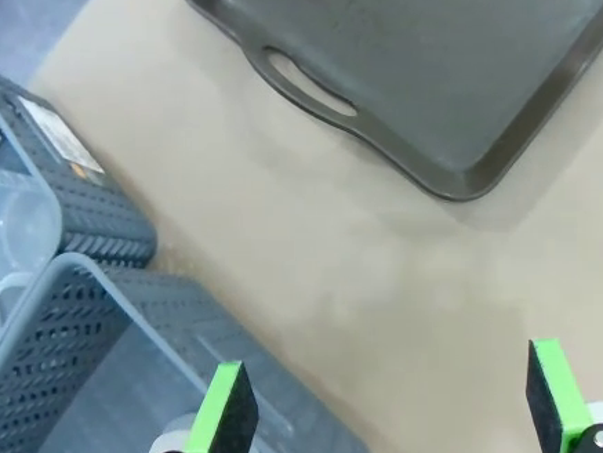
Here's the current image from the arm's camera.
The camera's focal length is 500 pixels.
The worktop near (x=450, y=300) lies at roughly thirty-two centimetres from the camera.
Measured from the camera, the farther of the point at (x=126, y=303) and the grey baskets near (x=105, y=343) is the grey baskets near (x=105, y=343).
In camera coordinates, the point at (x=380, y=299) has a depth of thirty-four centimetres.
